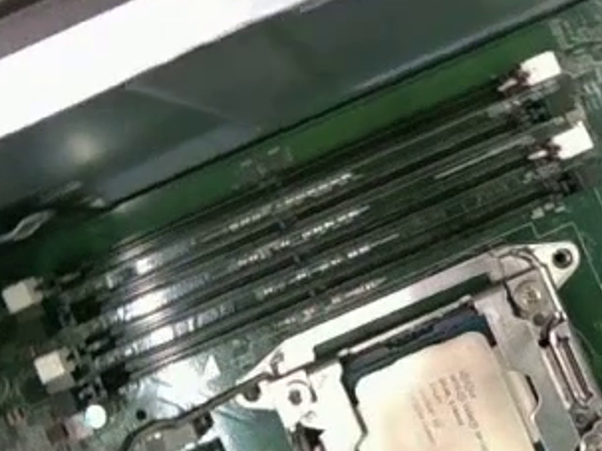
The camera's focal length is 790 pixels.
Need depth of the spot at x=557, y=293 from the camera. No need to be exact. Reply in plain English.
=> The spot at x=557, y=293 sits 21 cm from the camera.
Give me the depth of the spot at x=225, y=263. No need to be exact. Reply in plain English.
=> The range from the camera to the spot at x=225, y=263 is 22 cm.
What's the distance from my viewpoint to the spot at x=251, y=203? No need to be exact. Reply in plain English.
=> The image puts the spot at x=251, y=203 at a depth of 22 cm.
